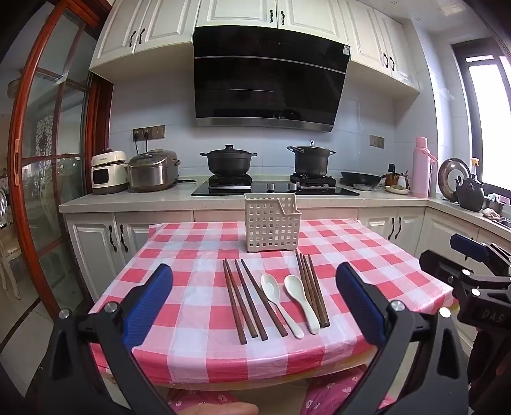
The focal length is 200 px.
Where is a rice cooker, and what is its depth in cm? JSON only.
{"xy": [109, 166], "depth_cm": 84.9}
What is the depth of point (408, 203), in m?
0.862
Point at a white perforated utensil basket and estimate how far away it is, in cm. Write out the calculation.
Location: (272, 218)
Opposite edges: (245, 223), (299, 221)
Span in the image = √((299 − 245)² + (223 − 221)²) = 54 px
True span ≈ 14.4 cm
Distance = focal length × true span / span in the image = 200 × 14.4 / 54 = 53.3 cm
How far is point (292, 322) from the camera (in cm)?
27.4
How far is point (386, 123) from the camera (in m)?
1.327
